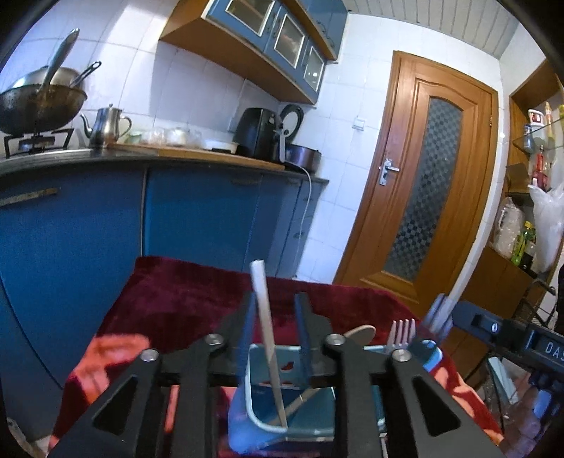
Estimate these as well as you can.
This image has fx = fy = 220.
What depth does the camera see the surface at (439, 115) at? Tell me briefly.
From where the picture was taken, the surface at (439, 115) is about 94.3 cm away.
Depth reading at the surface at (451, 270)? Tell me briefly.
From where the picture was taken, the surface at (451, 270) is about 111.4 cm away.
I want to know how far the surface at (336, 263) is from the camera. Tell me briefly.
In camera coordinates, the surface at (336, 263) has a depth of 152.9 cm.
